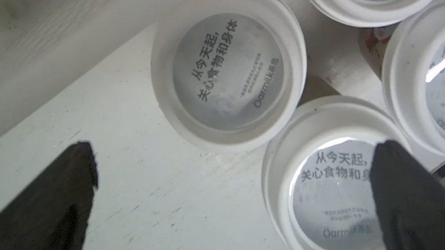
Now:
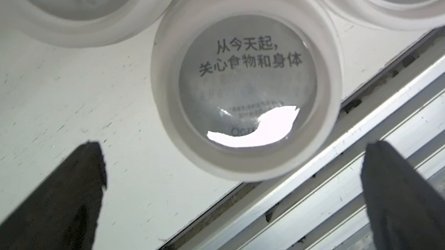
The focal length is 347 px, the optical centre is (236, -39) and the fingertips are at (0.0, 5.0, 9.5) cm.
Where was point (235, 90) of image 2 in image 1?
[328, 196]
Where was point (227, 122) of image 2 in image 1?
[320, 224]
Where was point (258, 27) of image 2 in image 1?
[353, 146]
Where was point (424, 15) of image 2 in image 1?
out of view
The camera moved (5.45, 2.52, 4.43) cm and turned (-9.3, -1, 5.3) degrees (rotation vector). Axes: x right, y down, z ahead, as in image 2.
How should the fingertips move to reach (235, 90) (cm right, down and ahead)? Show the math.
In image 1: (328, 196)
Lens distortion: small
Without the rotation = (328, 196) rotated by (9.3, 1, -5.3) degrees = (343, 114)
Parallax in x = 343 − 235 = 108 px
Pixels from centre = 343 − 236 = 107 px
Depth = (focal length × move right − pixels from centre × move ahead) ÷ parallax = (347 × 5.45 − 107 × 4.43) ÷ 108 = (1891.15 − 474.01) ÷ 108 = 1417.14 ÷ 108 = 13.1 cm
Right of the camera ≈ 0.0 cm
Down from the camera ≈ 4.5 cm
From the fingertips = (right, down, depth) − fingertips = (0.0, 4.5, 13.1) − (0.0, 5.0, 9.5) = (0.0, -0.5, 3.6) cm
Between the fingers? no
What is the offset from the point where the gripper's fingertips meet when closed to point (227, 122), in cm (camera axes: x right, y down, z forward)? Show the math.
In image 1: (320, 224)
Lens distortion: small
Without the rotation = (320, 224) rotated by (9.3, 1, -5.3) degrees = (337, 137)
Parallax in x = 337 − 227 = 110 px
Pixels from centre = 337 − 236 = 101 px
Depth = (focal length × move right − pixels from centre × move ahead) ÷ parallax = (347 × 5.45 − 101 × 4.43) ÷ 110 = (1891.15 − 447.43) ÷ 110 = 1443.72 ÷ 110 = 13.1 cm
Right of the camera ≈ -0.3 cm
Down from the camera ≈ 5.7 cm
From the fingertips = (right, down, depth) − fingertips = (-0.3, 5.7, 13.1) − (0.0, 5.0, 9.5) = (-0.3, 0.7, 3.6) cm
Between the fingers? no
